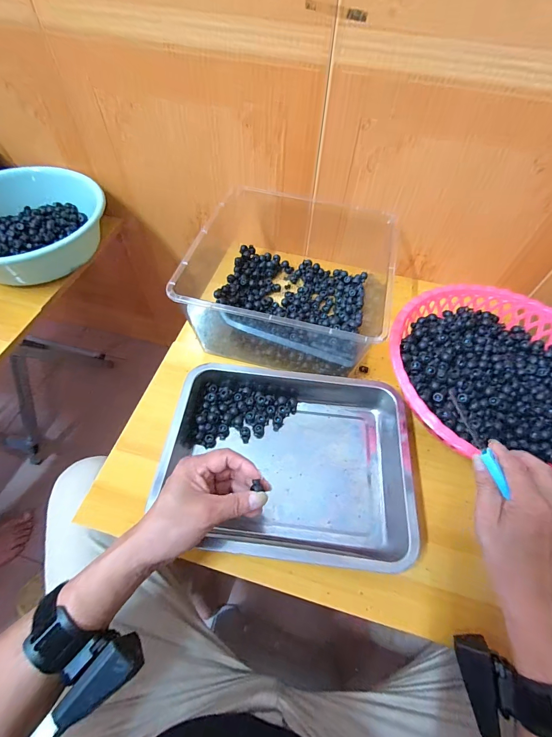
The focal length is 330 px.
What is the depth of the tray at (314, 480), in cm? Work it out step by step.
Opposite edges: (153, 480), (418, 478)
Real size: about 35.6 cm
Apparent size = sqrt((418 - 153)^2 + (480 - 478)^2) = 265 px
Distance from the camera = focal length * real size / apparent size = 330 * 35.6 / 265 = 44.3 cm
